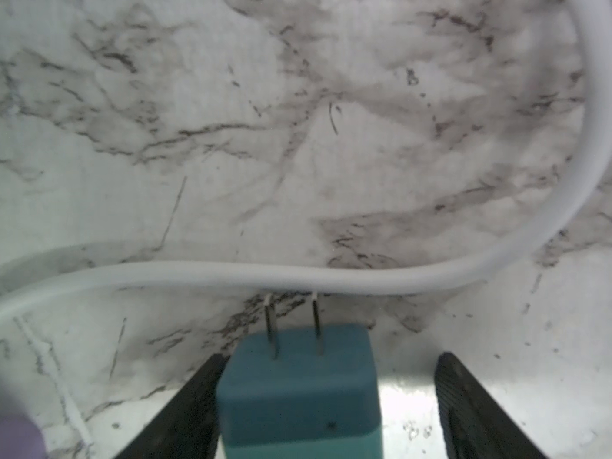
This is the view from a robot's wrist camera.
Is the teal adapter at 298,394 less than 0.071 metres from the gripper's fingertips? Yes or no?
Yes

